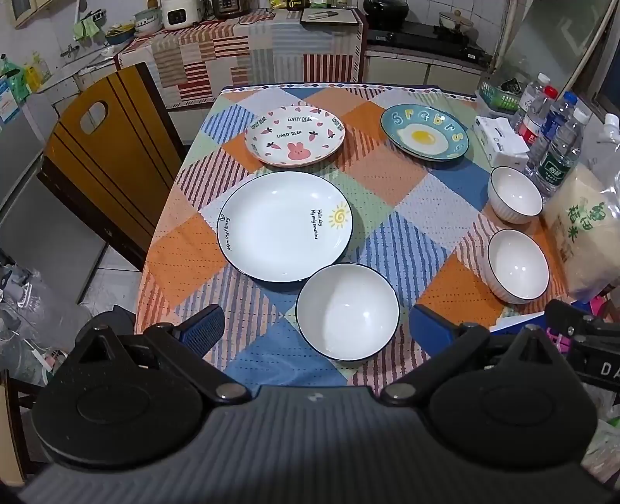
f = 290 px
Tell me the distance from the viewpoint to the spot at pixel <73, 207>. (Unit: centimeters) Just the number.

41.0

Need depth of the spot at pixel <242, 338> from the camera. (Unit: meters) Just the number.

0.350

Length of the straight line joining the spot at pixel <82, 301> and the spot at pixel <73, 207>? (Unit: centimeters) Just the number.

109.0

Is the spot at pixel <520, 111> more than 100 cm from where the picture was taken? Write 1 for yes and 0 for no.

0

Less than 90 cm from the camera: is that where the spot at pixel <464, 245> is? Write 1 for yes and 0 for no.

1

